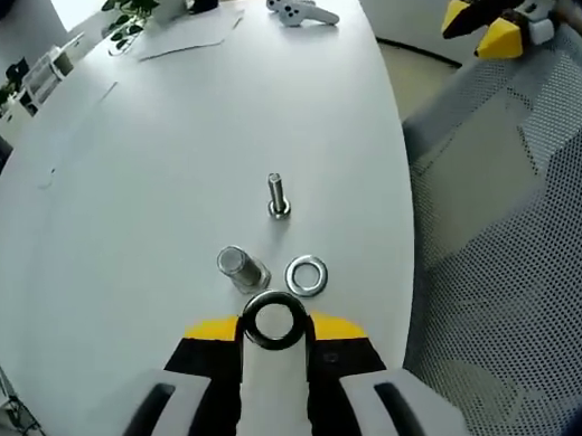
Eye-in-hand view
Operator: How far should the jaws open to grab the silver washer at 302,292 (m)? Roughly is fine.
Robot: 0.04 metres
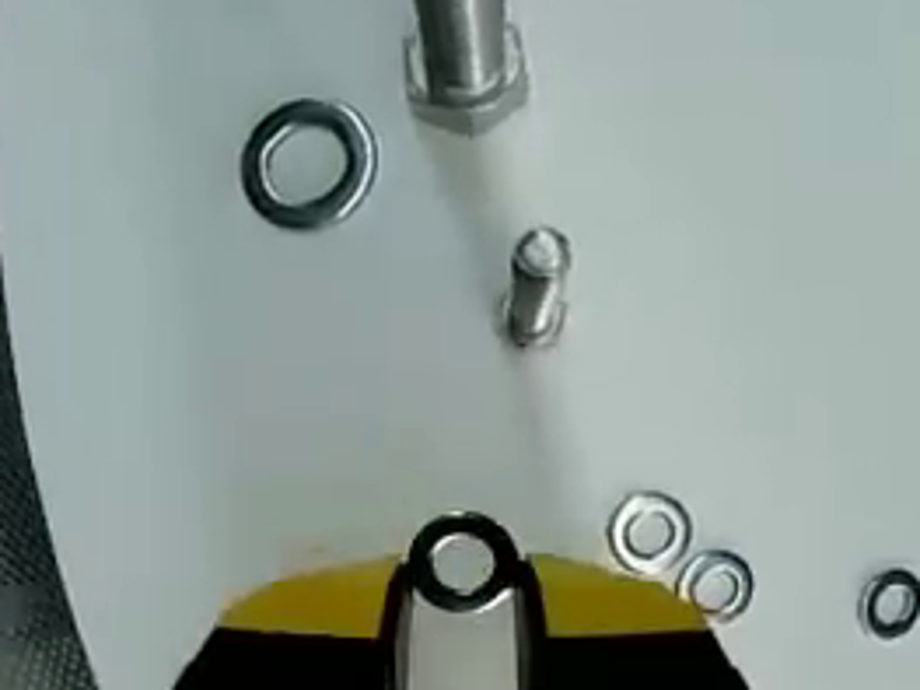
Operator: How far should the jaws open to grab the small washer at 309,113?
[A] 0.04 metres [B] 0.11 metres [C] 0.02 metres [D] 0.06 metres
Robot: [A] 0.04 metres
